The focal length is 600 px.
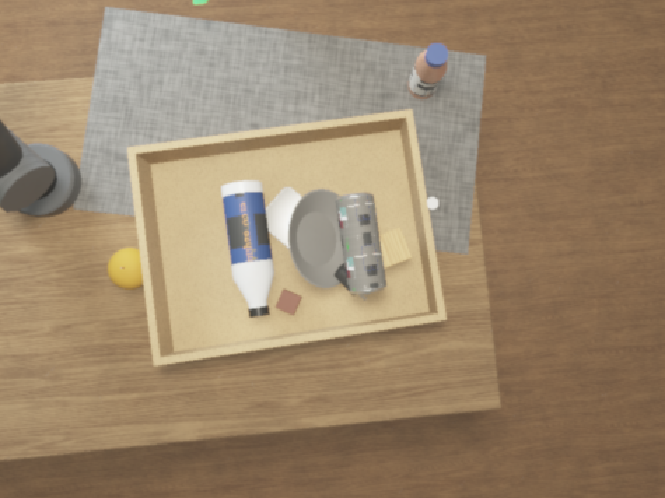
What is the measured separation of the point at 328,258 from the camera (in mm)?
867

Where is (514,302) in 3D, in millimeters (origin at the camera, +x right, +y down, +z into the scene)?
(471, 139, 1535)

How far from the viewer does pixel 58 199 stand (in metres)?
0.86

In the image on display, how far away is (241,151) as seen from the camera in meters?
0.90

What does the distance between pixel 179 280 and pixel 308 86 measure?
0.35m

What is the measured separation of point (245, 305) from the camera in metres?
0.89

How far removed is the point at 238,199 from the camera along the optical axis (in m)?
0.84

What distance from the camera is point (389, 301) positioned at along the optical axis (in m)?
0.89

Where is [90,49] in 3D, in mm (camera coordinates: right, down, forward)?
(-630, -520, 1565)

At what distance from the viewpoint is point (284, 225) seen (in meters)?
0.89

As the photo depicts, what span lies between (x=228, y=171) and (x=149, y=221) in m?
0.14

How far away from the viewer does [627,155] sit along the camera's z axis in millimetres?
1563

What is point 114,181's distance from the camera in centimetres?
90.3

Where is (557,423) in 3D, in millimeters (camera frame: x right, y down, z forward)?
(575, 444, 1517)
